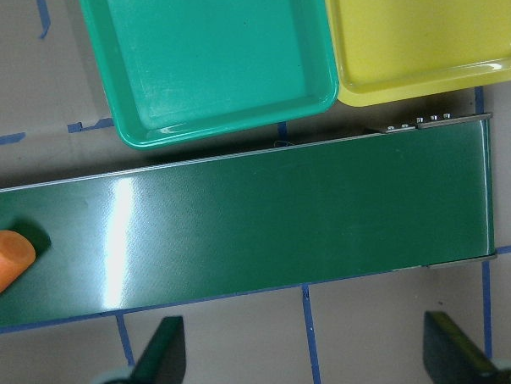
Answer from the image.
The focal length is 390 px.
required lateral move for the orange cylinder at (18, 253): left
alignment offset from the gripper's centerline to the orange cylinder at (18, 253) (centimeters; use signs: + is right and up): -27, -4
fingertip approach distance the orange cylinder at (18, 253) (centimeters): 23
